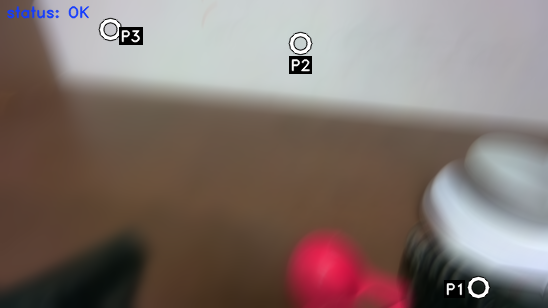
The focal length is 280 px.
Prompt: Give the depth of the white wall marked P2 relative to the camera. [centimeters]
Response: 52.5

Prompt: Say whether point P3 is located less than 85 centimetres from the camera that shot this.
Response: Yes

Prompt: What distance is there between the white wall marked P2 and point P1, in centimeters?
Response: 52.0

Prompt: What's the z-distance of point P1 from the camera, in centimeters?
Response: 6.5

